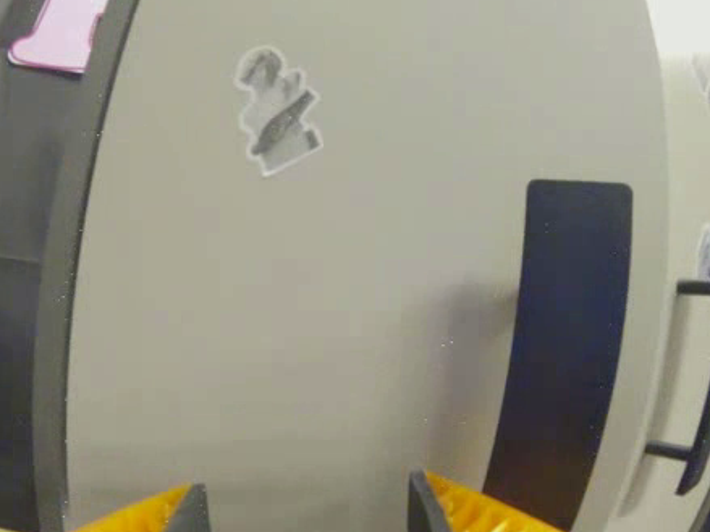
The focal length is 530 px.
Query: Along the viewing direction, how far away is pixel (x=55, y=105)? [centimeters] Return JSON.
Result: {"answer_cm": 73.8}
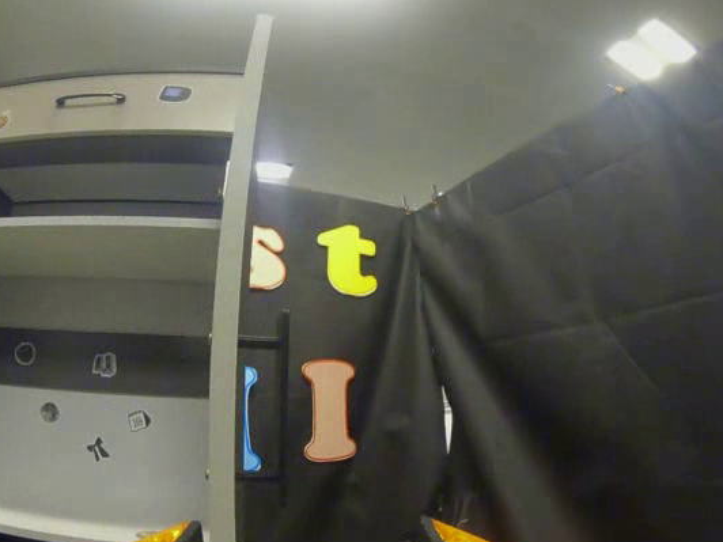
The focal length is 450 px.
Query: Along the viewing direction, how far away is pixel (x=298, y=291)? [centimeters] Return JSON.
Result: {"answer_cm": 119.2}
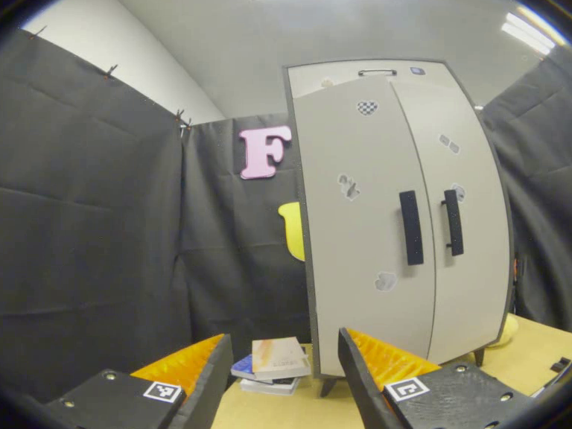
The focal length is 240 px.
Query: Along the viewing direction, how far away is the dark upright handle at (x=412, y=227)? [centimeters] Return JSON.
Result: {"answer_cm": 41.3}
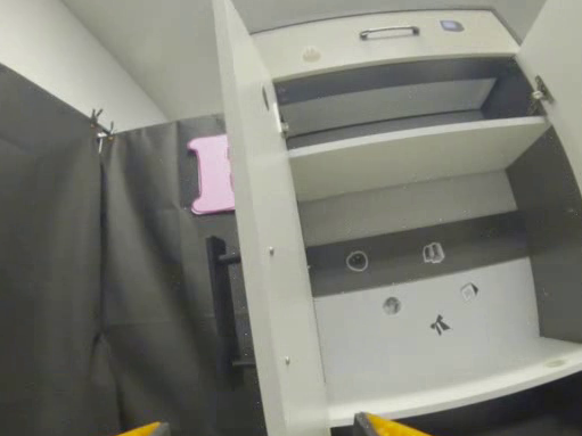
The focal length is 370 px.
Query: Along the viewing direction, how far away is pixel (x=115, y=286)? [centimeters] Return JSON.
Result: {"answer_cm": 103.0}
